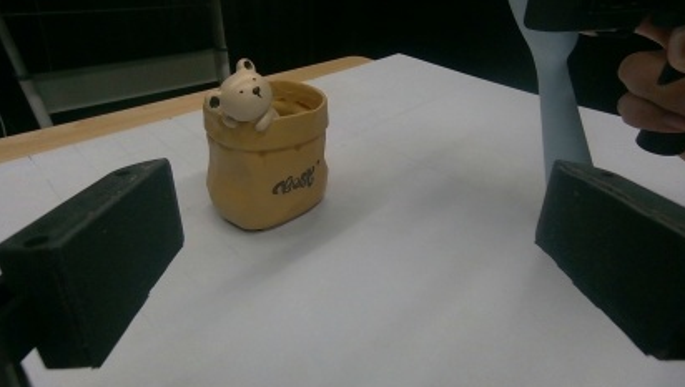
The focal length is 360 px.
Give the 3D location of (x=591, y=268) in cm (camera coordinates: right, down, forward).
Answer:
(5.0, 1.5, 7.3)

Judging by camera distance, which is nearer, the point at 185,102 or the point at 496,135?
the point at 496,135

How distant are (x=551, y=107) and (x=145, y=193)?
0.203 m

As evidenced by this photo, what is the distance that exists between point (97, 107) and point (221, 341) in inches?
67.81

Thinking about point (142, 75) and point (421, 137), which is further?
point (142, 75)

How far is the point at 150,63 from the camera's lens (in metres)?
1.537

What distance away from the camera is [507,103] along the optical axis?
1.500ft

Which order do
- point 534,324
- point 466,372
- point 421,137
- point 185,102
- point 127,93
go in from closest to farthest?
point 466,372 < point 534,324 < point 421,137 < point 185,102 < point 127,93

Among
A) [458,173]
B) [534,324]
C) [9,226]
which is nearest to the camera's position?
[534,324]

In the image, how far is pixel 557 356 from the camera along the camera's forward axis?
0.179 meters

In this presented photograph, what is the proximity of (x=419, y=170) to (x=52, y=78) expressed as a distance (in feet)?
5.146

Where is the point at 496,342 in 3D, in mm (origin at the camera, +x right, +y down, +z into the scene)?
(79, 77, 184)

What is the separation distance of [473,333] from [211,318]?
5.36 inches

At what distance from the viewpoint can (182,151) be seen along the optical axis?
321 millimetres

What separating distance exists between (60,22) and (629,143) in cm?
168.6

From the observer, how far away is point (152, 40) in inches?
59.71

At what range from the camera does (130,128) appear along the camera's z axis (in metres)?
0.350

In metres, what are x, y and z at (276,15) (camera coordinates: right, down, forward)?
(-0.399, -1.083, 2.190)

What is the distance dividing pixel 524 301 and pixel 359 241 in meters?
0.103

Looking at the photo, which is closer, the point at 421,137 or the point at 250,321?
the point at 250,321

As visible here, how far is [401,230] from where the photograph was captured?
9.89 inches

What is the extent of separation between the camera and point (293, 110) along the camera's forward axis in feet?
0.857

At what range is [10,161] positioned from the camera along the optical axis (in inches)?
11.50
